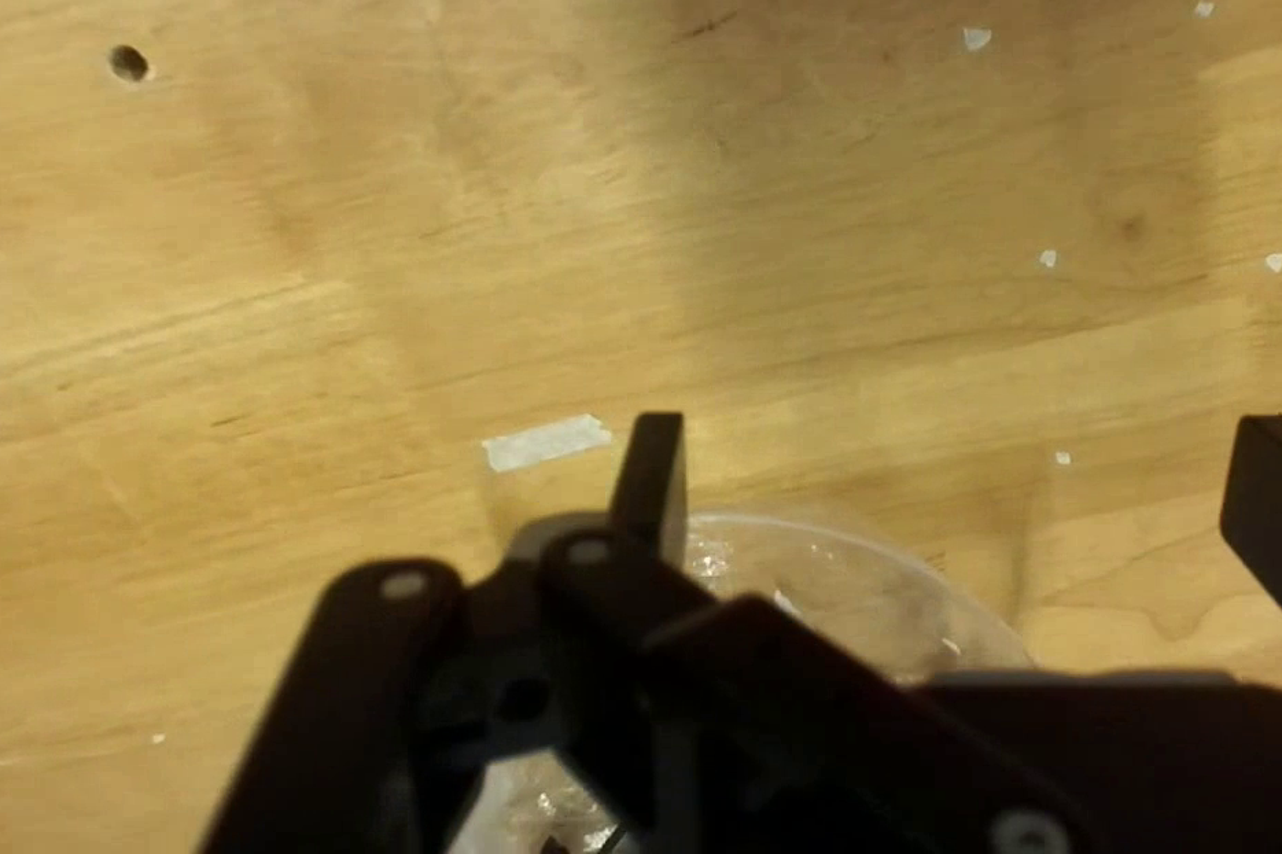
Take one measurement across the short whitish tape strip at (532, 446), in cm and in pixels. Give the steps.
True span ≈ 4.1 cm
Opposite edges: (486, 459), (604, 427)
Span in the image = sqrt((604 - 486)^2 + (459 - 427)^2) = 122 px
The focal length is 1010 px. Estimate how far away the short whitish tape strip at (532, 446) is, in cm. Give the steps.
Depth = focal length * true span / span in the image = 1010 * 4.1 / 122 = 33.9 cm
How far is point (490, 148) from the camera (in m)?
0.29
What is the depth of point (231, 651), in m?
0.37
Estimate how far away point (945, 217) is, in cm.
30.5
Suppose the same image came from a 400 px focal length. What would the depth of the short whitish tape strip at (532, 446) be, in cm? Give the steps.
Depth = focal length * true span / span in the image = 400 * 4.1 / 122 = 13.4 cm
